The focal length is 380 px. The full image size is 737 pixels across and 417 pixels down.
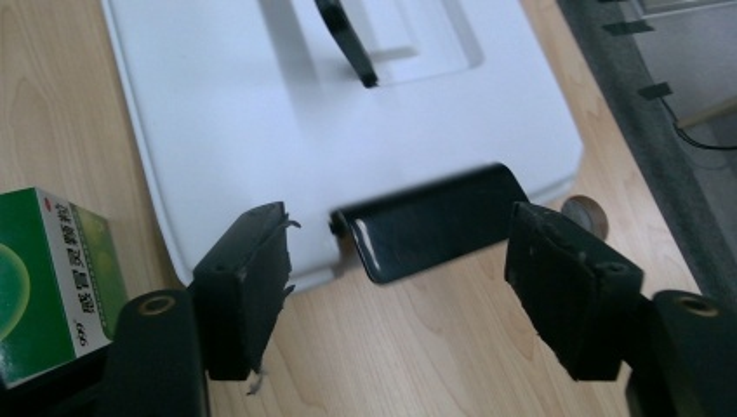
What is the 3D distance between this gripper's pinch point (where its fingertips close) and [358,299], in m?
0.172

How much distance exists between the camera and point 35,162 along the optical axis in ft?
0.820

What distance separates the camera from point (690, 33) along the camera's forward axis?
1.360 meters

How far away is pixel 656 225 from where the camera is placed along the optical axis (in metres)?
0.345

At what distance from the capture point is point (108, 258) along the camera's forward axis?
0.758ft

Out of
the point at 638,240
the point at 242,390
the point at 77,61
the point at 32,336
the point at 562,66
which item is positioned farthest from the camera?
the point at 562,66

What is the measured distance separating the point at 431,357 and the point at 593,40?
1.380 meters

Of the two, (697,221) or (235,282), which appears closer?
(235,282)

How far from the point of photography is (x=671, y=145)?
3.981 ft

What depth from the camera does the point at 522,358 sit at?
287 mm

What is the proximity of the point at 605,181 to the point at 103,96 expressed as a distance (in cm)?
42.0

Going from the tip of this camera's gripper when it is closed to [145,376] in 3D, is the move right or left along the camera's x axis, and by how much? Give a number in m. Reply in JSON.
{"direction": "left", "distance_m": 0.039}

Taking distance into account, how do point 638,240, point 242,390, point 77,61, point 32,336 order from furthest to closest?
point 638,240
point 77,61
point 242,390
point 32,336

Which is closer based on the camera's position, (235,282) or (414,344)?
(235,282)

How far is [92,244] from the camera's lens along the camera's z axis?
0.217 m

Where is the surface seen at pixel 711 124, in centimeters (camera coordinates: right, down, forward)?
(116.7, -28.5, 127.3)

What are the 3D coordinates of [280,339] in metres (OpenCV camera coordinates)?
(-0.059, 0.089, 0.255)

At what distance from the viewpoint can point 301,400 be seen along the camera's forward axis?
0.816 feet

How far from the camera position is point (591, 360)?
70 millimetres

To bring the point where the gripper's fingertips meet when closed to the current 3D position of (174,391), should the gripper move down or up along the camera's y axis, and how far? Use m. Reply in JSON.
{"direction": "down", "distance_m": 0.018}

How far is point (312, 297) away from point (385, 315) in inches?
2.13

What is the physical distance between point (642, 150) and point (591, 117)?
41.53 inches

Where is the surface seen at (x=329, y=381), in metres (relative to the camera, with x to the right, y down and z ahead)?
(-0.026, 0.117, 0.255)

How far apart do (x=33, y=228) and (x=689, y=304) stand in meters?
0.237

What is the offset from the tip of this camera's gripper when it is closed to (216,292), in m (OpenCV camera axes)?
(-0.036, 0.008, -0.046)

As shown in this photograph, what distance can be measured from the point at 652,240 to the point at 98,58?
482mm

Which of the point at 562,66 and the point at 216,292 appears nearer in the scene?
the point at 216,292
